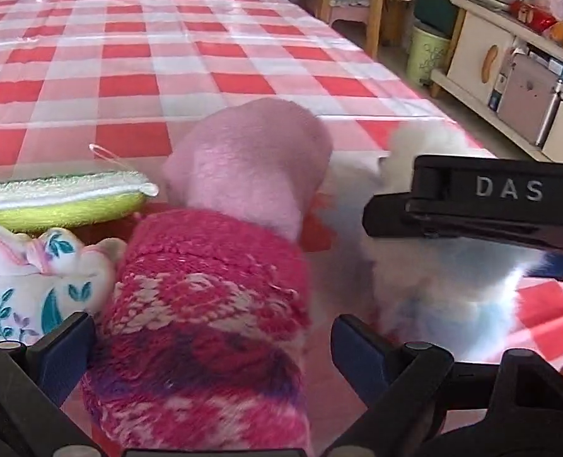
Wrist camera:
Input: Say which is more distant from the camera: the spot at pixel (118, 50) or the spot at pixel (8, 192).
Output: The spot at pixel (118, 50)
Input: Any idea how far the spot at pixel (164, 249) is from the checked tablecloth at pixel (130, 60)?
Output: ~365 millimeters
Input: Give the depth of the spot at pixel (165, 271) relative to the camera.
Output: ~141 millimeters
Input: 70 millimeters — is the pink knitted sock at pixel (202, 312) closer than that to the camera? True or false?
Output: False
